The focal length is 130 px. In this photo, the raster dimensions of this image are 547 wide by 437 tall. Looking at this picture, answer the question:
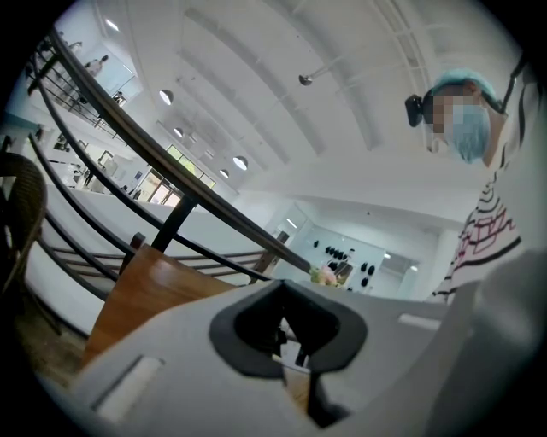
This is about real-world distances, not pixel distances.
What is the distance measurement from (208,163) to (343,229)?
6.411m

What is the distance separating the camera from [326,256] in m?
4.360

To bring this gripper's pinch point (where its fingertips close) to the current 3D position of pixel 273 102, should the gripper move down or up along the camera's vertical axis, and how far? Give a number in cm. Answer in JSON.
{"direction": "up", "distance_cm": 338.9}

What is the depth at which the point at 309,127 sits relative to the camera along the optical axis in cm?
336.3

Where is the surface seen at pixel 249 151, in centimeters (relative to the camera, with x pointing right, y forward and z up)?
(-116.5, 484.7, 274.8)

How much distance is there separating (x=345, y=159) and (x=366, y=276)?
3.407 m

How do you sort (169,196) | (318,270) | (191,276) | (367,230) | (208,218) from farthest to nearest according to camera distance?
(169,196), (367,230), (208,218), (318,270), (191,276)

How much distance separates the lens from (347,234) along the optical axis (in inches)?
161.69

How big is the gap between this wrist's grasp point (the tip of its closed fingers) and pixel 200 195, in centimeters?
52.3

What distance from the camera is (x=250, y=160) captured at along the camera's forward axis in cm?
514.9

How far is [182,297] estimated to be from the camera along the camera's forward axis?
337 mm

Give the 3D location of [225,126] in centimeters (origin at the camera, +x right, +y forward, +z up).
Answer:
(-202.9, 409.3, 350.8)

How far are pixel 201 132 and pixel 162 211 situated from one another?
464.7 cm

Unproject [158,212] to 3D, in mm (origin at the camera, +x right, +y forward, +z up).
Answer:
(-1850, 1567, 88)

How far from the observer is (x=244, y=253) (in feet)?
7.348

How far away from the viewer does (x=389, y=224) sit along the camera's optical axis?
3300mm

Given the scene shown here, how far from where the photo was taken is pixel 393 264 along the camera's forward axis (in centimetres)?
311.2

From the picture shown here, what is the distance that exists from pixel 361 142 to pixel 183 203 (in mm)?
3805

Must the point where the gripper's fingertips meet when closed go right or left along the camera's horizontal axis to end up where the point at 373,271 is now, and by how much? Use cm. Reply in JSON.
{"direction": "right", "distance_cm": 281.1}

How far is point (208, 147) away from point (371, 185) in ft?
19.984

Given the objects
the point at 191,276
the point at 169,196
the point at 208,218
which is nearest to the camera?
the point at 191,276

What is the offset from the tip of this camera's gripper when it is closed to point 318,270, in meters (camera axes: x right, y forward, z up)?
(0.241, 0.649, -0.271)

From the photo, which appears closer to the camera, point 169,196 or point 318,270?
point 318,270

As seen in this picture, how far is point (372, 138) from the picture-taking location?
2455mm

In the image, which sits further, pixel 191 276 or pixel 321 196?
pixel 321 196

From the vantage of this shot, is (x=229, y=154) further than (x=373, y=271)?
Yes

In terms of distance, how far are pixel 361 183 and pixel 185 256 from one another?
3.243 m
